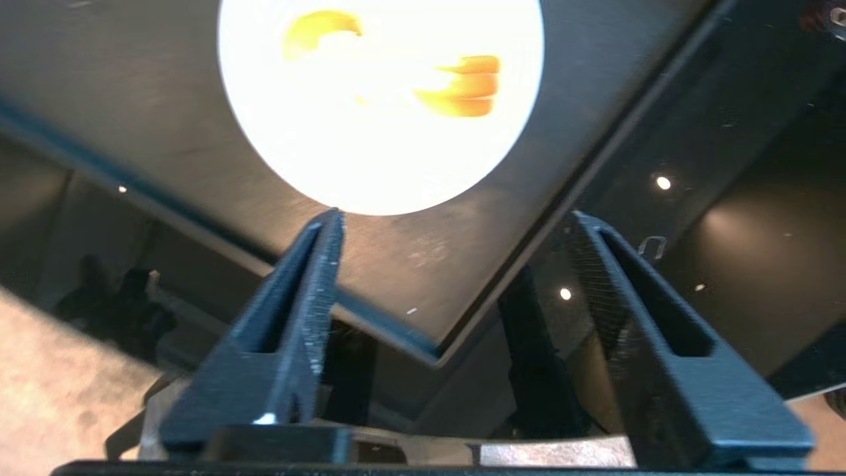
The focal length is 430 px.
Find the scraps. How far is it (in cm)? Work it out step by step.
Pixel: (462, 85)
Endpoints: (456, 64), (456, 116)
Apparent span = 116 - 64 = 52 px
Real span ≈ 2.2 cm
Depth = focal length · real span / apparent span = 430 · 2.2 / 52 = 18.2 cm
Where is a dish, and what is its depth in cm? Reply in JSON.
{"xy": [380, 98], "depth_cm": 19.0}
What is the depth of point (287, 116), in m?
0.182
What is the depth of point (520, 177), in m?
0.217
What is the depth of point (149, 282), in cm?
26.3
